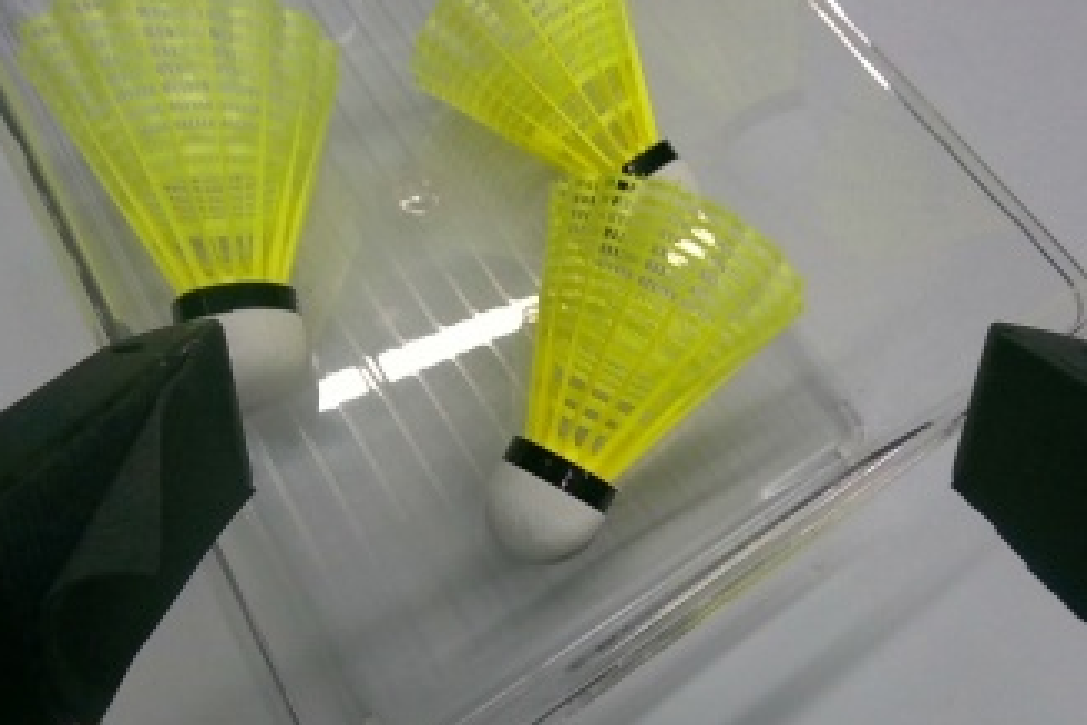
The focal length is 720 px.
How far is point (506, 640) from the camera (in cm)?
16.4
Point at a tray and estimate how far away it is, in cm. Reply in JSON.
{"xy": [437, 646], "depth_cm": 16.0}
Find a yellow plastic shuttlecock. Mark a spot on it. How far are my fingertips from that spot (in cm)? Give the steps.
Where the fingertips would meet: pixel (600, 361), depth: about 10.8 cm
Yellow plastic shuttlecock: pixel (184, 81), depth: about 14.2 cm
Forward = object depth - fingertip depth = 14.2 - 10.8 = 3.4 cm
Right of the fingertips: about -8.1 cm
Down from the fingertips: about -5.7 cm
Distance = sqrt(forward^2 + right^2 + down^2) = sqrt(3.4^2 + (-8.1)^2 + (-5.7)^2) = 10.5 cm
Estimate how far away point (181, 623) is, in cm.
15.2
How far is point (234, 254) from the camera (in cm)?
15.3
